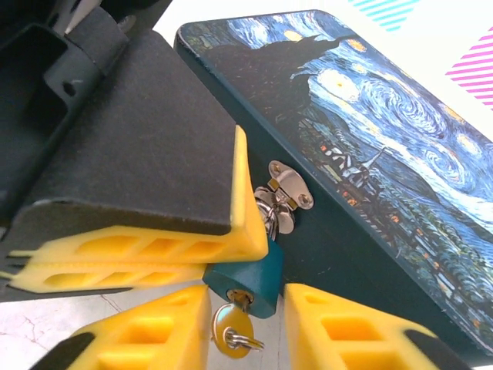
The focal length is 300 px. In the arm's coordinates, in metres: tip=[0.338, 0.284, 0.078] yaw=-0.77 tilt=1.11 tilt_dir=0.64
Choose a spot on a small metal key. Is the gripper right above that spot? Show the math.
Small metal key: pixel (228, 327)
Where the gripper would land: (247, 300)
Gap right in the image ≈ -0.006 m
Gap up in the image ≈ -0.008 m
Image right, in the arm's axes = (cos(yaw), sin(yaw)) = (cos(-0.77), sin(-0.77)) = (0.718, -0.696)
Image up, in the arm's axes = (-sin(yaw), cos(yaw)) = (0.696, 0.718)
Move = gap right * image right + gap up * image up = -0.006 * (0.718, -0.696) + (-0.008) * (0.696, 0.718) = (-0.010, -0.002) m
New position = tip + move = (0.338, 0.284) + (-0.010, -0.002) = (0.328, 0.282) m
Distance to move = sqrt((-0.010)^2 + (-0.002)^2) = 0.010 m
Lined up (within 0.02 m)? 0.010 < 0.02, so yes
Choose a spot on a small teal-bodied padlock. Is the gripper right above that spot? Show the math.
Small teal-bodied padlock: pixel (248, 279)
Where the gripper would land: (247, 300)
Gap right in the image ≈ -0.003 m
Gap up in the image ≈ 0.004 m
Image right, in the arm's axes = (cos(yaw), sin(yaw)) = (cos(-0.77), sin(-0.77)) = (0.718, -0.696)
Image up, in the arm's axes = (-sin(yaw), cos(yaw)) = (0.696, 0.718)
Move = gap right * image right + gap up * image up = -0.003 * (0.718, -0.696) + 0.004 * (0.696, 0.718) = (0.001, 0.005) m
New position = tip + move = (0.338, 0.284) + (0.001, 0.005) = (0.339, 0.289) m
Distance to move = sqrt(0.001^2 + 0.005^2) = 0.005 m
Lined up (within 0.02 m)? 0.005 < 0.02, so yes
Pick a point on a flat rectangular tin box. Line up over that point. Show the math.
Flat rectangular tin box: pixel (370, 131)
Where the gripper would land: (247, 300)
Gap right in the image ≈ 0.053 m
Gap up in the image ≈ 0.074 m
Image right, in the arm's axes = (cos(yaw), sin(yaw)) = (cos(-0.77), sin(-0.77)) = (0.718, -0.696)
Image up, in the arm's axes = (-sin(yaw), cos(yaw)) = (0.696, 0.718)
Move = gap right * image right + gap up * image up = 0.053 * (0.718, -0.696) + 0.074 * (0.696, 0.718) = (0.090, 0.016) m
New position = tip + move = (0.338, 0.284) + (0.090, 0.016) = (0.428, 0.300) m
Distance to move = sqrt(0.090^2 + 0.016^2) = 0.091 m
Lined up before the move (within 0.02 m)? 0.091 >= 0.02, so no
